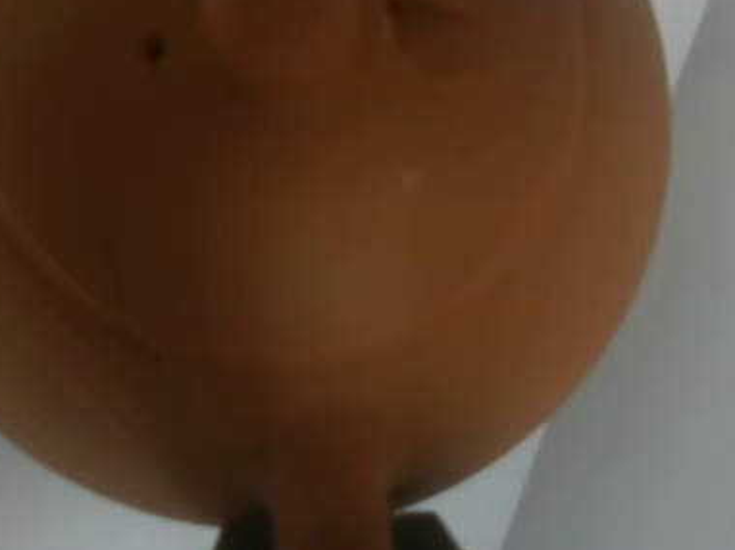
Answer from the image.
[request] What is the direct line distance between the point at [662, 539] and the point at [676, 295]? [inches] Reply in plain English.
[reply] approx 3.5 inches
[request] How much distance separates the camera from the point at [231, 372]? [inches] Reply in plain English.
[reply] Its depth is about 4.7 inches.
[request] Tell me how much more distant the point at [676, 295] is than the point at [268, 406]. [inches] Reply in plain English.
[reply] About 11.7 inches.
[request] Q: distance between the point at [231, 372] and the point at [699, 406]? [inches] Reply in plain English.
[reply] Around 12.8 inches, point to point.
[request] Work out how far the point at [647, 502] is from the camera's viewpoint. [inches] Reply in plain English.
[reply] It's 17.0 inches away.
[request] What is the direct line distance between the point at [647, 502] and the point at [678, 445]? [inches] Reply in plain English.
[reply] I'd say 1.0 inches.
[request] Could you check if the point at [662, 539] is closer to the camera than 9 inches?
[reply] no
[request] Estimate the camera's range to the point at [678, 445]. [inches] Reply in plain English.
[reply] Roughly 16.6 inches.
